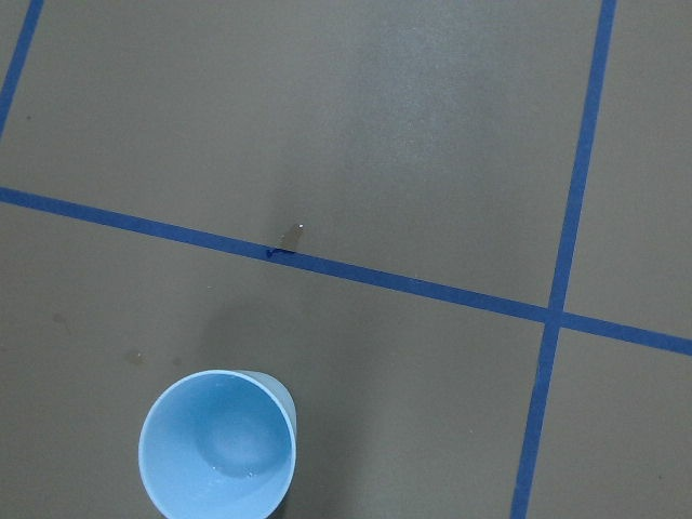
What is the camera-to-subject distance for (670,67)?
338 mm

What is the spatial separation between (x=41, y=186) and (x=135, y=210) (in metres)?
0.07

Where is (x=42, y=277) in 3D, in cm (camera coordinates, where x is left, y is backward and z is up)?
(20.3, -33.3, -1.3)

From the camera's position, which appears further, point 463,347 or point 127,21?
point 127,21

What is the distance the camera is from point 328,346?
0.32 meters

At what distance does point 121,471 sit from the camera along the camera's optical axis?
31.9 cm

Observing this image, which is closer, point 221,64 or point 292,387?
point 292,387

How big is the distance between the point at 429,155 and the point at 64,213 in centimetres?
25.0

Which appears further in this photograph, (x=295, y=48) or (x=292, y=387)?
(x=295, y=48)

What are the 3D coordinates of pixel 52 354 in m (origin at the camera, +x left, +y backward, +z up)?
(0.193, -0.328, -0.064)

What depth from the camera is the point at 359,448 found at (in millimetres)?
317

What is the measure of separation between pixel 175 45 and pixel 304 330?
21.7cm

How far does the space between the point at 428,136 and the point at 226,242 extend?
0.503 ft

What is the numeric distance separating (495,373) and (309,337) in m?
0.12

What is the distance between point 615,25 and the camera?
0.34 m

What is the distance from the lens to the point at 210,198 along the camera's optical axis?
336mm

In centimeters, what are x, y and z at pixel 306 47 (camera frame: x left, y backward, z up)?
(2.8, -34.5, 14.6)

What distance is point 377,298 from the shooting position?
1.070 feet

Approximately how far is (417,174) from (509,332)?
119mm

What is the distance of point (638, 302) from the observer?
322 millimetres

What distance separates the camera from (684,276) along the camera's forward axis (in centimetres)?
32.3
